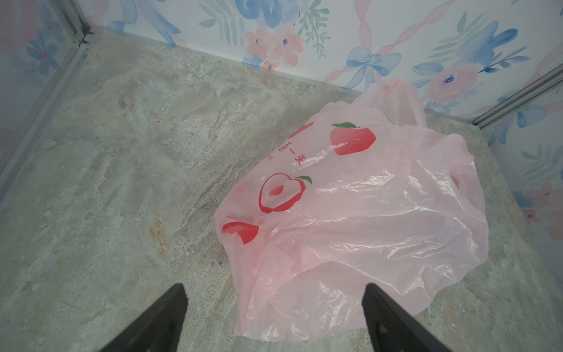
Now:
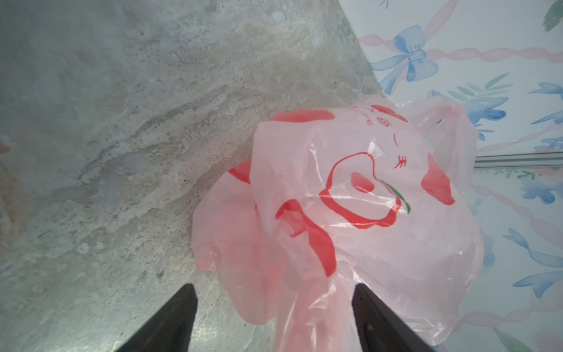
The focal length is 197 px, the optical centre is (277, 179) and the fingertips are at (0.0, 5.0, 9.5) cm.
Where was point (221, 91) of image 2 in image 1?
[228, 168]
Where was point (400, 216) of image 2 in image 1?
[307, 188]
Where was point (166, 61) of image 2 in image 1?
[201, 169]
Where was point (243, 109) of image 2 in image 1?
[242, 170]
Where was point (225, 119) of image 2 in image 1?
[234, 180]
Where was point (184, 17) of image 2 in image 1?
[204, 149]
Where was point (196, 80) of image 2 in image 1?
[216, 170]
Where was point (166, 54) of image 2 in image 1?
[201, 167]
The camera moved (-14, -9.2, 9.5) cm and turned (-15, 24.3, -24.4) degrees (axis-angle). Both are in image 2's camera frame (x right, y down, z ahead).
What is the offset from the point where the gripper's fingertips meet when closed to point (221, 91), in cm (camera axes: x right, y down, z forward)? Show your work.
In image 1: (228, 168)
Lens distortion: small
Corrected for the turn = (228, 168) rotated by (15, -24.3, 24.4) degrees = (142, 59)
Disparity in x = 142 - 221 = -79 px
Pixels from centre = 142 - 277 = -135 px
Depth = (focal length * move right - pixels from centre * move ahead) / disparity = (197 * (-14) - (-135) * 9.5) / (-79) = (-2758 - (-1282.5)) / (-79) = -1475.5 / (-79) = 18.7 cm
Right of the camera ~ -5.4 cm
Down from the camera ~ -7.8 cm
From the fingertips = (right, down, depth) - fingertips = (-5.4, -7.8, 18.7) - (0.0, 5.0, 9.5) = (-5.4, -12.8, 9.2) cm
Is that point where the fingertips would close? no
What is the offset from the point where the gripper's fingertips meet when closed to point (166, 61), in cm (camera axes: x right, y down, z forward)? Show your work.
In image 1: (201, 169)
Lens distortion: small
Corrected for the turn = (201, 169) rotated by (15, -24.3, 24.4) degrees = (98, 36)
Disparity in x = 98 - 166 = -68 px
Pixels from centre = 98 - 277 = -179 px
Depth = (focal length * move right - pixels from centre * move ahead) / disparity = (197 * (-14) - (-179) * 9.5) / (-68) = (-2758 - (-1700.5)) / (-68) = -1057.5 / (-68) = 15.6 cm
Right of the camera ~ -8.8 cm
Down from the camera ~ -8.8 cm
From the fingertips = (right, down, depth) - fingertips = (-8.8, -8.8, 15.6) - (0.0, 5.0, 9.5) = (-8.8, -13.8, 6.1) cm
Is that point where the fingertips would close? no
